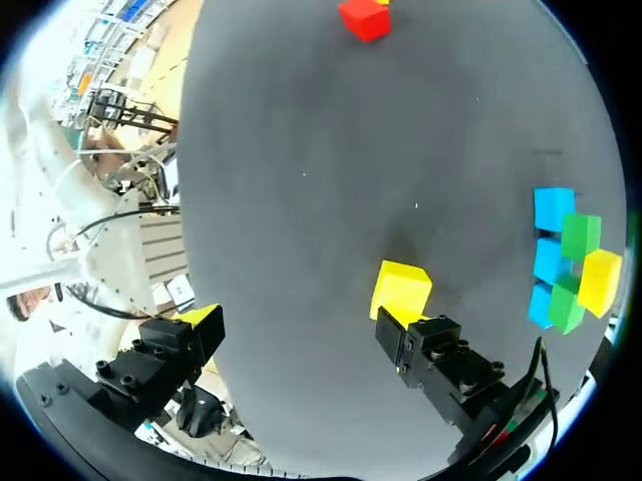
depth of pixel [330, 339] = 157 mm
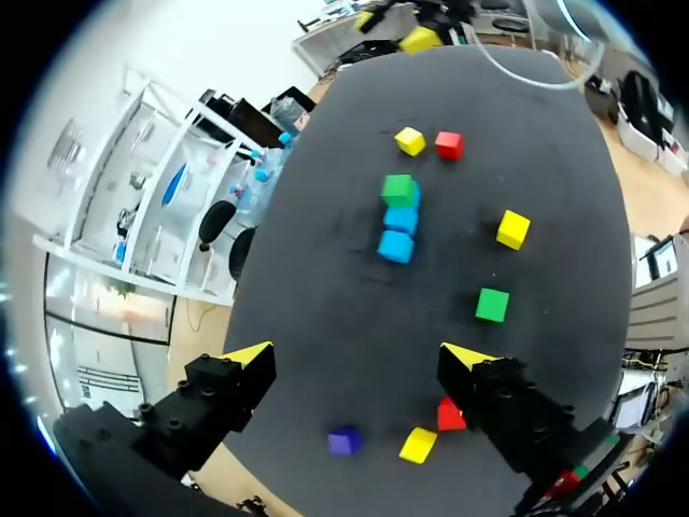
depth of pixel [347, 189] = 371 mm
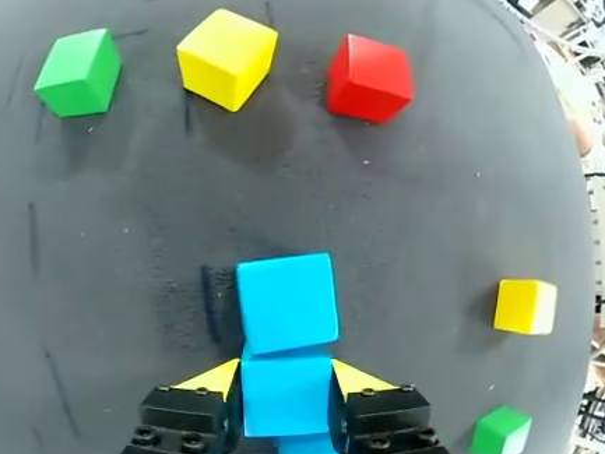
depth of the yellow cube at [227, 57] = 96 mm
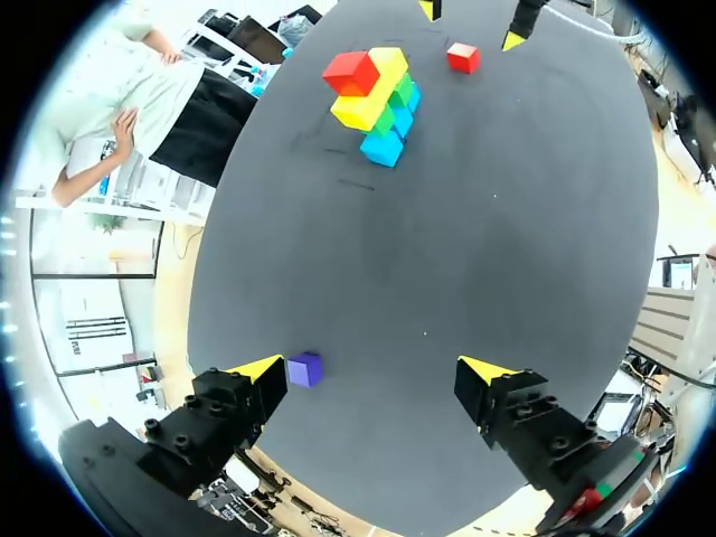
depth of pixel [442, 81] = 210 mm
